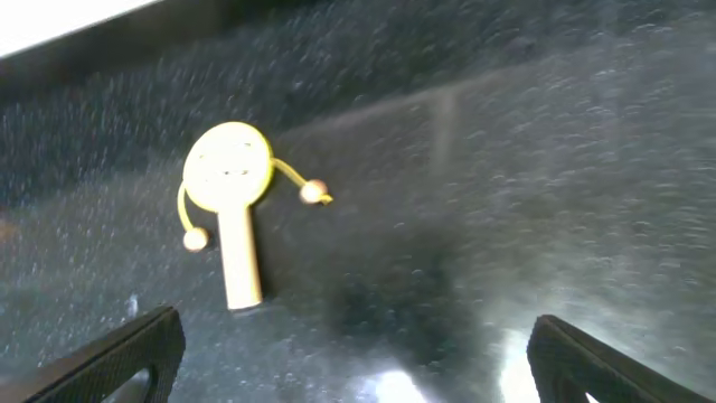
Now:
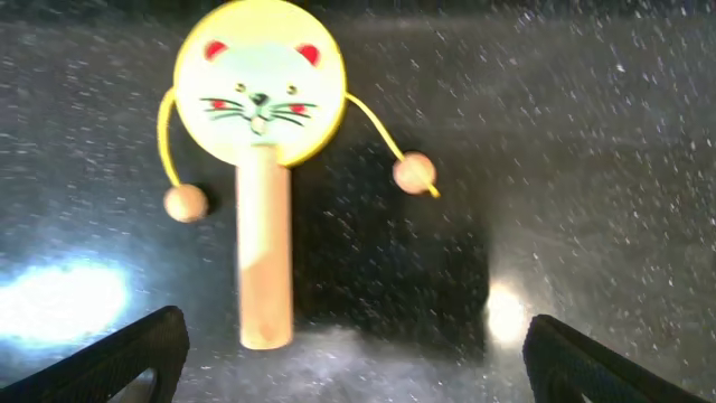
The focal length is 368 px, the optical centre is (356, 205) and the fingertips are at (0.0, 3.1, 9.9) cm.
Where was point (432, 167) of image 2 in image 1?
[322, 184]
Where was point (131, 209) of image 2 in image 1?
[169, 252]
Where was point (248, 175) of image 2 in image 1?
[223, 213]
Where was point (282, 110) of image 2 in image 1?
[237, 176]
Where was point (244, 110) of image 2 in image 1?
[217, 181]
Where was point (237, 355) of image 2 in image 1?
[235, 330]
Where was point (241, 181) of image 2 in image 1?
[220, 219]
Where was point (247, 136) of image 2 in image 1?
[220, 193]
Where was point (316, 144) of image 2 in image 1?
[260, 190]
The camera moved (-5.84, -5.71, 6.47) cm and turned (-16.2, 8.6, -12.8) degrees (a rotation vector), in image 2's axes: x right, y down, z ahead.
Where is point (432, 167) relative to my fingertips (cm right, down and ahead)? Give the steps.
Match in image 1: (322, 184)
Lens distortion: small
Without the rotation = (322, 184) rotated by (16.2, -8.6, 12.8) degrees = (280, 59)
Disparity in x = 280 − 432 = -152 px
Pixels from centre = 280 − 356 = -76 px
Depth = (focal length × move right − pixels from centre × move ahead) / disparity = (368 × (-5.84) − (-76) × 6.47) / (-152) = (-2149.12 − (-491.72)) / (-152) = -1657.4 / (-152) = 10.9 cm
Right of the camera = (x − centre x) × depth / focal length = (432 − 356) × 10.9 / 368 = 2.3 cm
Down from the camera = (y − centre y) × depth / focal length = (167 − 205) × 10.9 / 368 = -1.1 cm
From the fingertips = (right, down, depth) − fingertips = (2.3, -1.1, 10.9) − (0.0, 3.1, 9.9) = (2.3, -4.2, 1.0) cm
Between the fingers? no
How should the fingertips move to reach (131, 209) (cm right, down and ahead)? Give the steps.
Match in image 1: (169, 252)
Lens distortion: small
Without the rotation = (169, 252) rotated by (16.2, -8.6, 12.8) degrees = (94, 93)
Disparity in y = 93 − 209 = -116 px
Pixels from centre = 93 − 205 = -112 px
Depth = (focal length × move down − pixels from centre × move ahead) / disparity = (368 × (-5.71) − (-112) × 6.47) / (-116) = (-2101.28 − (-724.64)) / (-116) = -1376.64 / (-116) = 11.9 cm
Right of the camera = (x − centre x) × depth / focal length = (131 − 356) × 11.9 / 368 = -7.3 cm
Down from the camera = (y − centre y) × depth / focal length = (209 − 205) × 11.9 / 368 = 0.1 cm
From the fingertips = (right, down, depth) − fingertips = (-7.3, 0.1, 11.9) − (0.0, 3.1, 9.9) = (-7.3, -3.0, 2.0) cm
Between the fingers? no
